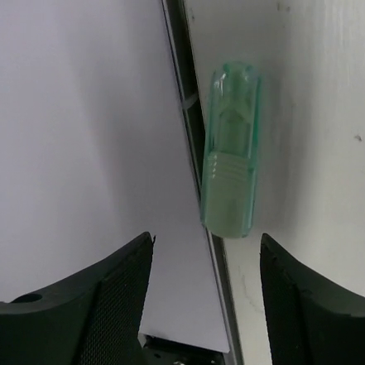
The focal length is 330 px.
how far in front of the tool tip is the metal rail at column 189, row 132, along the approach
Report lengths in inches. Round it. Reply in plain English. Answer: Along where the gripper points, the separation between its tips and the metal rail at column 189, row 132 is 2 inches.
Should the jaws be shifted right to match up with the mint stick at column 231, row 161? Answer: yes
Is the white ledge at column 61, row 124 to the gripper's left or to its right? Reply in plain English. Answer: Relative to my fingers, the white ledge at column 61, row 124 is on my left.
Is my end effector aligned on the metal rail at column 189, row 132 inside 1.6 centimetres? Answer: no
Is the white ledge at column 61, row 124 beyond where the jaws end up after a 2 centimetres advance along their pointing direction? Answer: yes
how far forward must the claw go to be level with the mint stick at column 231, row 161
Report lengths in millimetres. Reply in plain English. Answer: The gripper's remaining advance to be level with the mint stick at column 231, row 161 is 22 millimetres.
